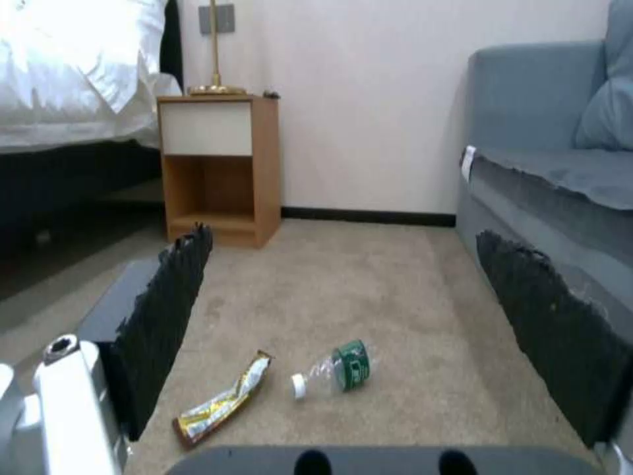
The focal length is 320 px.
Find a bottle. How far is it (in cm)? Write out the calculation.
Pixel: (341, 371)
Opposite edges: (293, 390), (369, 357)
Span in the image = sqrt((369 - 293)^2 + (390 - 357)^2) = 83 px
Actual span: about 15.5 cm
Depth = focal length * actual span / span in the image = 320 * 15.5 / 83 = 59.8 cm
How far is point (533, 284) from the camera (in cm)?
9.4
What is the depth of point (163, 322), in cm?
8.7
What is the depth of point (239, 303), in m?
0.924
